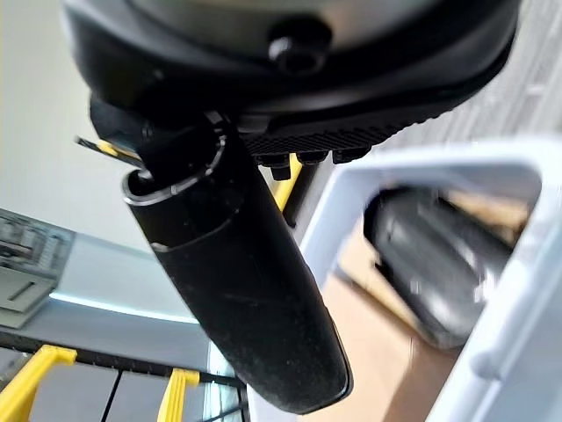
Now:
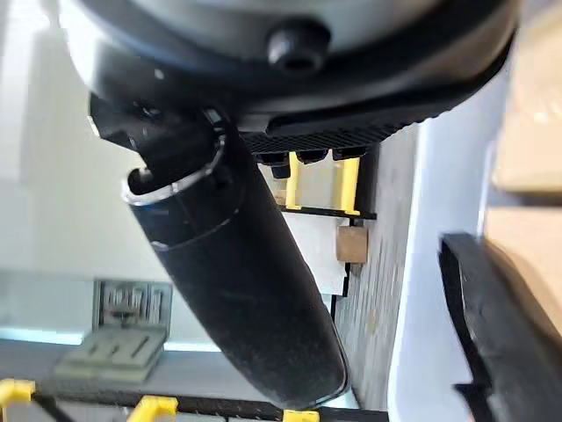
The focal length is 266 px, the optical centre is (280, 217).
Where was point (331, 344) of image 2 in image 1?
on the gripper
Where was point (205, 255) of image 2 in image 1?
on the gripper
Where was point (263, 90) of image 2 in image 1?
on the gripper
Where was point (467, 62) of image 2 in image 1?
on the gripper
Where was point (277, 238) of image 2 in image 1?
on the gripper
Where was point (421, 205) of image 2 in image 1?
hidden
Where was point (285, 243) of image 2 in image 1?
on the gripper
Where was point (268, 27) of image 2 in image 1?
on the gripper
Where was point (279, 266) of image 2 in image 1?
on the gripper
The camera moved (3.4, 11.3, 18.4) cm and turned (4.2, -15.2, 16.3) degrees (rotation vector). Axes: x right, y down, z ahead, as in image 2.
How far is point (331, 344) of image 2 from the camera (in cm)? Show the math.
Same point in image 1: it moves with the camera, so can't triangulate
Estimated depth ≈ 8.5 cm
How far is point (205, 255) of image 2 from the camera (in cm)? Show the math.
Same point in image 1: it moves with the camera, so can't triangulate
Estimated depth ≈ 6.0 cm
